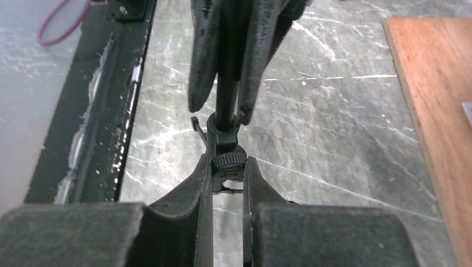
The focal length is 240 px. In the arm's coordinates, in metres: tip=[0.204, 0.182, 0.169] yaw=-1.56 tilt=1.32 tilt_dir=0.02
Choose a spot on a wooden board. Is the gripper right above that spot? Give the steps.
Wooden board: at (429, 41)
Where the gripper would land: (231, 162)
Offset right in the image ≈ 0.305 m
Offset up in the image ≈ 0.250 m
Image right, in the arm's axes = (cos(yaw), sin(yaw)) = (cos(-1.56), sin(-1.56)) = (0.011, -1.000)
Image up, in the arm's axes = (-sin(yaw), cos(yaw)) = (1.000, 0.011)
Move = offset right × image right + offset up × image up = 0.305 × (0.011, -1.000) + 0.250 × (1.000, 0.011) = (0.253, -0.302) m
Target = tip + move = (0.204, 0.182) + (0.253, -0.302) = (0.457, -0.120) m
Distance to move = √(0.253² + (-0.302)²) = 0.394 m
Lined up (within 0.02 m)? 0.394 ≥ 0.02, so no
